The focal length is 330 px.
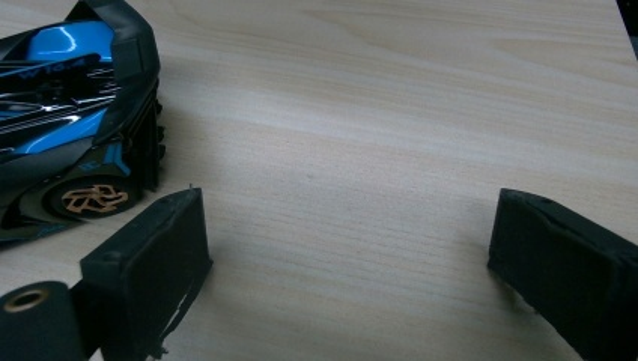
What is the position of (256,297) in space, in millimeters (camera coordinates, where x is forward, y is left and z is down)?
(96, 18, 34)

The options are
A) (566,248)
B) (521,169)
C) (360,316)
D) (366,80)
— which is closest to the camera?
(566,248)

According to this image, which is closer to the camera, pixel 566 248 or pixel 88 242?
pixel 566 248

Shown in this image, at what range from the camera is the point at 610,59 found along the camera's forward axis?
0.14 meters

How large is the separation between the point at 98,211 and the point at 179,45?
0.272ft

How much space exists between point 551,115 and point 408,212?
0.07 m

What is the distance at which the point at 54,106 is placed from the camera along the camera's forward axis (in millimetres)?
94

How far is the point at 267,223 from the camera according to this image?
0.11 meters

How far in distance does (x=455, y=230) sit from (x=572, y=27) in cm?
12.0

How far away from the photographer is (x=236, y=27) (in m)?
0.15

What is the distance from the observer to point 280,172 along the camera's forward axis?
115 millimetres

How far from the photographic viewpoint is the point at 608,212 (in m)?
0.11

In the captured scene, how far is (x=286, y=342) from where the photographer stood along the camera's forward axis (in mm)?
90

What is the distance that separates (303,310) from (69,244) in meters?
0.08

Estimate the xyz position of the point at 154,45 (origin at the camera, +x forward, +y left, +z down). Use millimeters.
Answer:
(99, 50, -41)

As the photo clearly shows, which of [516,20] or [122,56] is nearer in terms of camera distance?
[122,56]

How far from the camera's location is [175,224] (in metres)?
0.07
